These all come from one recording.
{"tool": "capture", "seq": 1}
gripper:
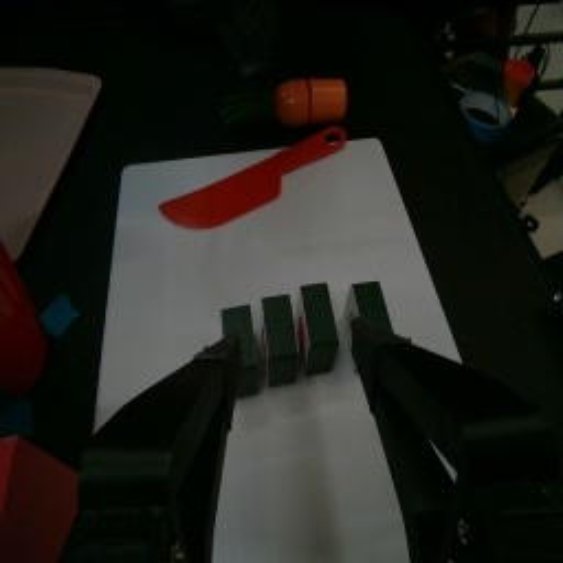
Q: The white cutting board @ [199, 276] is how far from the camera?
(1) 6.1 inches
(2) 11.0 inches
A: 2
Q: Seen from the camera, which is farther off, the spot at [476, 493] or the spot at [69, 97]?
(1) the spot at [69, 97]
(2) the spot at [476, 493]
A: 1
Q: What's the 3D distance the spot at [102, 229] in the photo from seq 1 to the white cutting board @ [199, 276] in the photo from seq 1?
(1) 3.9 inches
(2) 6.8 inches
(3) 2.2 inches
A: 1
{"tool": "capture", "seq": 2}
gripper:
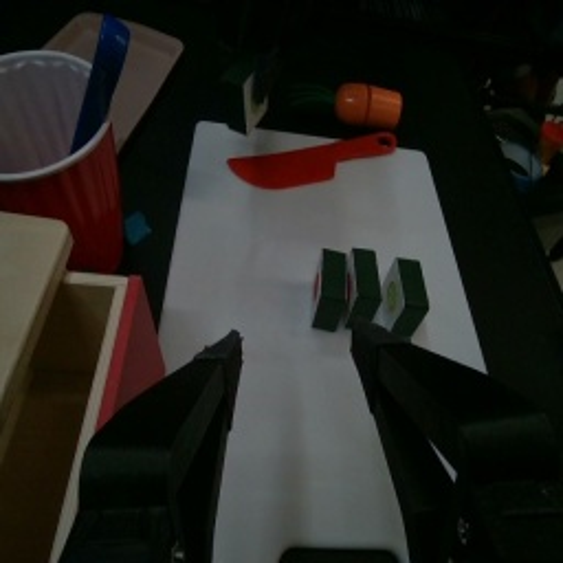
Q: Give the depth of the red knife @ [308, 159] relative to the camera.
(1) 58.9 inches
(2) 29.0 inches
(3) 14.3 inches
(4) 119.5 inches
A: 3
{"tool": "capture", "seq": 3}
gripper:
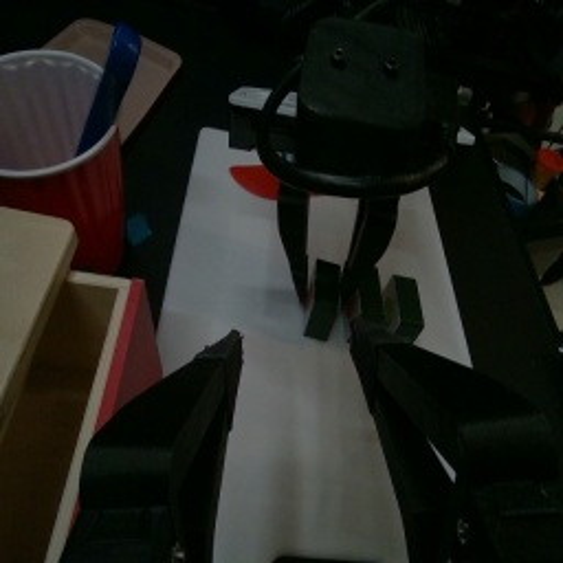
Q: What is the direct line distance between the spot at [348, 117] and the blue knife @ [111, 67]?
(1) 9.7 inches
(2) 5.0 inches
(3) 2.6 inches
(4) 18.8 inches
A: 2
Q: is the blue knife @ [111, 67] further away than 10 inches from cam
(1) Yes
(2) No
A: 2
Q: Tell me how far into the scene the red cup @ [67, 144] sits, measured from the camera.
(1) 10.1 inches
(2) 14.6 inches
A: 1
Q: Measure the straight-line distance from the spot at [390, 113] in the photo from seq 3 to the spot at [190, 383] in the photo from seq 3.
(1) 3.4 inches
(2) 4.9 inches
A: 2
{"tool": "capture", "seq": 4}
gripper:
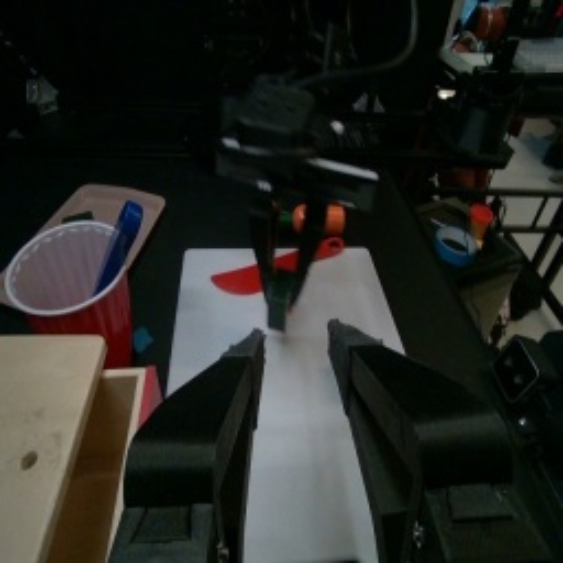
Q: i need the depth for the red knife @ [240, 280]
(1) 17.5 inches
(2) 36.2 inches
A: 1
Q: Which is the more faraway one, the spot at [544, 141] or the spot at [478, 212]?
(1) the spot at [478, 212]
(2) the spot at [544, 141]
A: 2
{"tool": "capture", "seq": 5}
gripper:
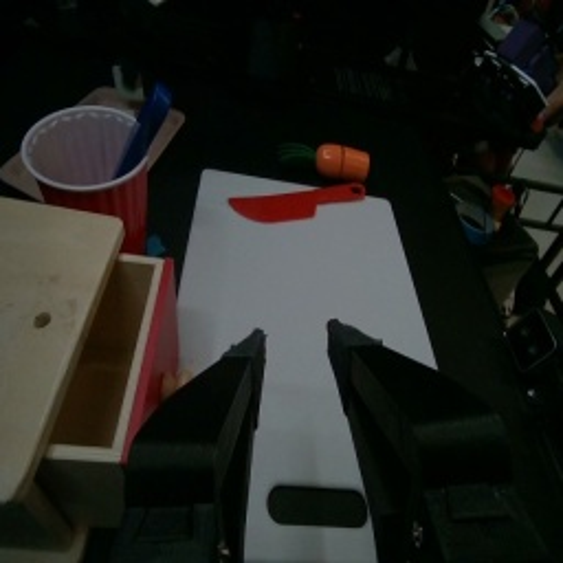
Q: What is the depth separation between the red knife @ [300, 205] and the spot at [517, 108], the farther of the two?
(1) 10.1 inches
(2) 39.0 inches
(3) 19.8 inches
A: 1
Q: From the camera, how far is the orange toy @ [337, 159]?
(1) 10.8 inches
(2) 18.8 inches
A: 2
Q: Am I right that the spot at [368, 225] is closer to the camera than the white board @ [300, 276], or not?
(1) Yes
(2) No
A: 2
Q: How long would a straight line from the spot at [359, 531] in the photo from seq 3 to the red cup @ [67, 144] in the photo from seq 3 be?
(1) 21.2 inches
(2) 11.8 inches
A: 2
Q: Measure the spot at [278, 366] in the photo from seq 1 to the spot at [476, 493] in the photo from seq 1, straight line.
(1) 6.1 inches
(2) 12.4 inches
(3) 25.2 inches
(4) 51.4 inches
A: 1
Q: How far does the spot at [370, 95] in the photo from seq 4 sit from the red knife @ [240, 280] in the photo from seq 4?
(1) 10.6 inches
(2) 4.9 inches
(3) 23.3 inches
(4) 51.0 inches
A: 3
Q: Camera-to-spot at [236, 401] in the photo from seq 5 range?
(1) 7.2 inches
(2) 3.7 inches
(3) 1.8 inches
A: 2
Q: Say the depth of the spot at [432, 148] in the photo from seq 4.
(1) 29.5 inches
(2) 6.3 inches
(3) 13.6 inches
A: 1
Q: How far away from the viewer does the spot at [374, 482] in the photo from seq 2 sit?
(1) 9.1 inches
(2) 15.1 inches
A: 1
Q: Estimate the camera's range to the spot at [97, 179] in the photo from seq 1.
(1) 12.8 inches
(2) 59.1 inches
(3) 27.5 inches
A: 1
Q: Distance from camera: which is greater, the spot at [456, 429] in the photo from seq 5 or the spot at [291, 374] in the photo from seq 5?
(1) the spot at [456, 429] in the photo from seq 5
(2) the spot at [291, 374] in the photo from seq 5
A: 2
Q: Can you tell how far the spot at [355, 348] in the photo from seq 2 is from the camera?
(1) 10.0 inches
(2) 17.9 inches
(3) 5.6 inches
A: 3
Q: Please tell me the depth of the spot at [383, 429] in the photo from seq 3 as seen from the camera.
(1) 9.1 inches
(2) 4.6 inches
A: 2
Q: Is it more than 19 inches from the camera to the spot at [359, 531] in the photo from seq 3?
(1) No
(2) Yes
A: 1
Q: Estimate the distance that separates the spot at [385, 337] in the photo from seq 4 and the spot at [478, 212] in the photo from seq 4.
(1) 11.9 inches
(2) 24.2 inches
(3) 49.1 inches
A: 2
